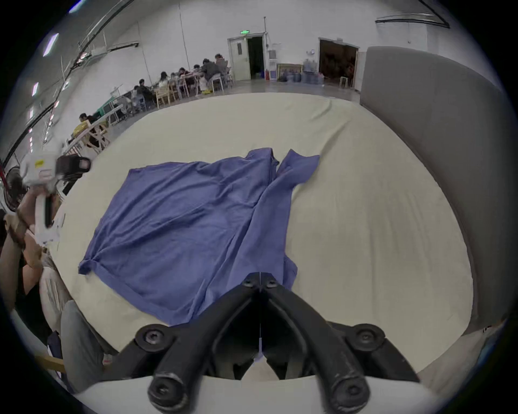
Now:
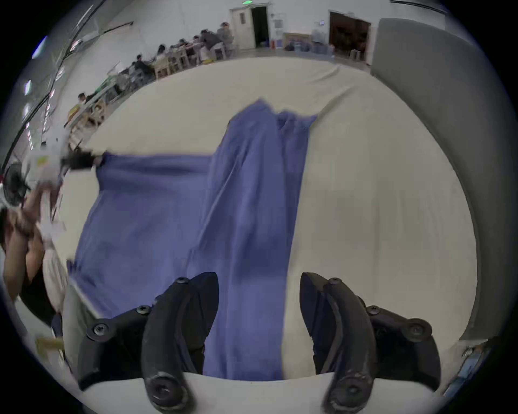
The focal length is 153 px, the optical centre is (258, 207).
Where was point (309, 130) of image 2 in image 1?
[311, 170]
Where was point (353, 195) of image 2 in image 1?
[350, 224]
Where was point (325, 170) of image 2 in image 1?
[327, 205]
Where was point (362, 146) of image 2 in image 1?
[355, 181]
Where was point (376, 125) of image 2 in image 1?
[367, 159]
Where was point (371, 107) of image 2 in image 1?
[362, 142]
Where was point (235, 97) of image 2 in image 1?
[243, 136]
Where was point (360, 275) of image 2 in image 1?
[361, 286]
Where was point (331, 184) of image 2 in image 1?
[333, 217]
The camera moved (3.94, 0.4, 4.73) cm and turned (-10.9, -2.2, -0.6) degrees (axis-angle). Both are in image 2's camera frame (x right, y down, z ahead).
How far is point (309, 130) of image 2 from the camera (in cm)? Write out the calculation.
Match in image 1: (311, 170)
Lens distortion: too large to triangulate
Estimated depth ≈ 27.1 cm
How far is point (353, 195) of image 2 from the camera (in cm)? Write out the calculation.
Match in image 1: (350, 224)
Lens distortion: too large to triangulate
Estimated depth ≈ 20.0 cm
